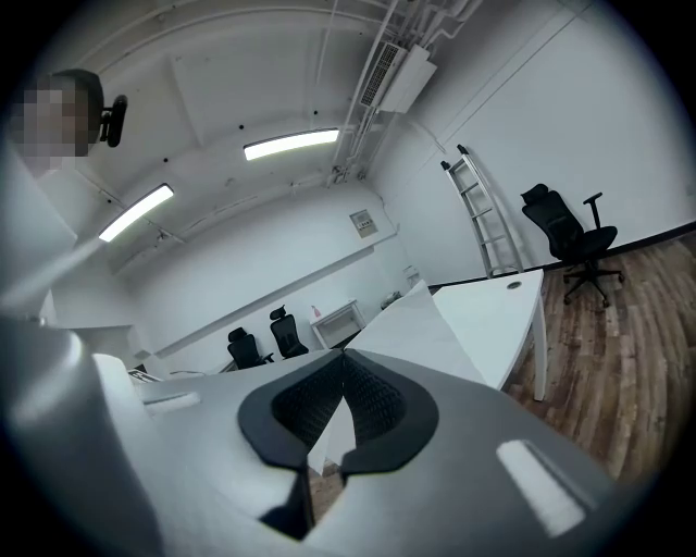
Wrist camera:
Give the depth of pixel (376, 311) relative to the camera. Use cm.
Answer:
around 294 centimetres
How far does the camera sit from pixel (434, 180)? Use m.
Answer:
around 2.06 metres
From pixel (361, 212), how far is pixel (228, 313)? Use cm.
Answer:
around 295 centimetres
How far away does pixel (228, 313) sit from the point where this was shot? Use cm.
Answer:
around 224 centimetres
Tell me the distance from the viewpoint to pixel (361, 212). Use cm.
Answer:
around 312 centimetres
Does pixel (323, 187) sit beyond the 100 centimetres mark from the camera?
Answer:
yes
